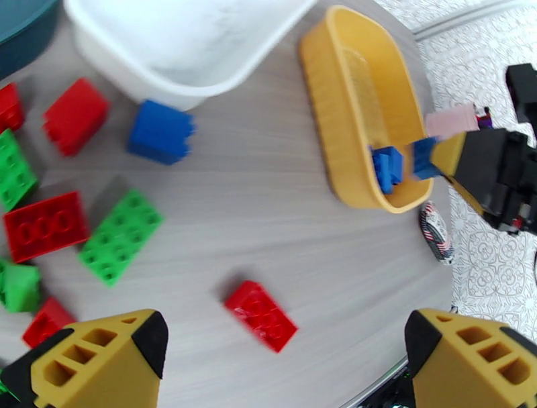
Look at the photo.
(1) Would shifting the red lego at pixel (250, 303) a little to the left in the picture bring it closer to the green lego at pixel (123, 233) there?
Solution: yes
(2) If things can only be pushed leftward in the camera's view, which of the blue brick at pixel (163, 129) or the red lego at pixel (250, 303) should be pushed to widen the gap between them?
Solution: the blue brick
